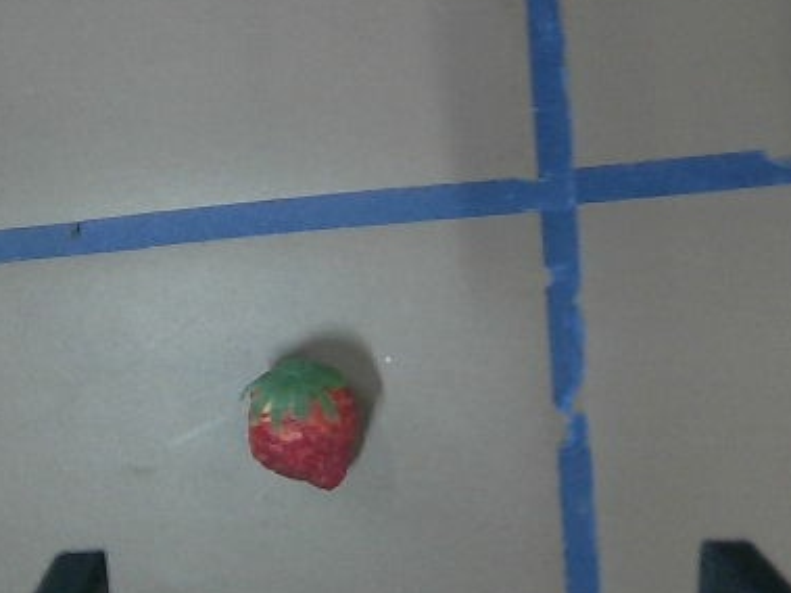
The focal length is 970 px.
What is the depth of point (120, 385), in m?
0.289
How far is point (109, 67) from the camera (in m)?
0.276
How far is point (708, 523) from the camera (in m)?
0.271
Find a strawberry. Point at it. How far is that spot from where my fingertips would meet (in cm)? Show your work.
Where the fingertips would meet: pixel (397, 571), depth ~ 16.0 cm
Strawberry: pixel (301, 406), depth ~ 26.3 cm
Forward = object depth - fingertip depth = 26.3 - 16.0 = 10.3 cm
Right of the fingertips ~ -1.8 cm
Down from the fingertips ~ -0.8 cm
Straight-line distance = sqrt(forward**2 + right**2 + down**2) = sqrt(10.3**2 + (-1.8)**2 + (-0.8)**2) = 10.5 cm
